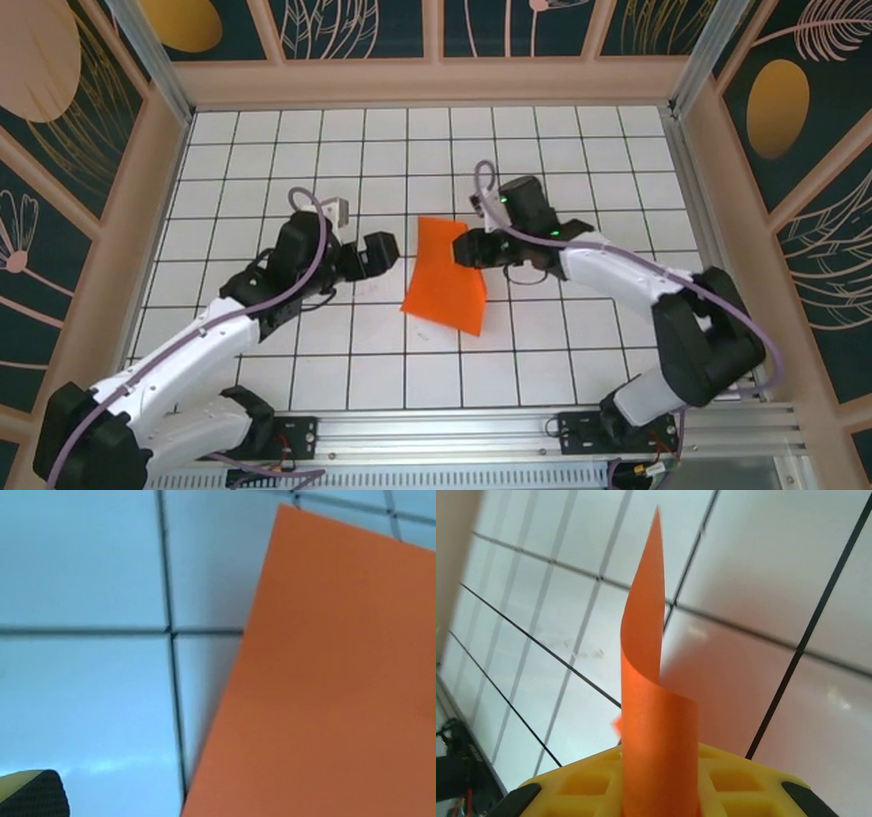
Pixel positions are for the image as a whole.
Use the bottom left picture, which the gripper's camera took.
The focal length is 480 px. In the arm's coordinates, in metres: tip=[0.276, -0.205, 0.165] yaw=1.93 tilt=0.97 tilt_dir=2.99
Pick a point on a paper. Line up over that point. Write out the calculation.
Paper: pixel (366, 739)
Where the gripper would land: (83, 791)
Offset right in the image ≈ 0.101 m
Offset up in the image ≈ 0.023 m
Image right, in the arm's axes = (cos(yaw), sin(yaw)) = (cos(1.93), sin(1.93)) = (-0.352, 0.936)
Image up, in the arm's axes = (-sin(yaw), cos(yaw)) = (-0.936, -0.352)
Move = offset right × image right + offset up × image up = 0.101 × (-0.352, 0.936) + 0.023 × (-0.936, -0.352) = (-0.057, 0.086) m
New position = tip + move = (0.276, -0.205) + (-0.057, 0.086) = (0.219, -0.119) m
Distance to move = √((-0.057)² + 0.086²) = 0.103 m
Already lined up (within 0.02 m)? 0.103 ≥ 0.02, so no
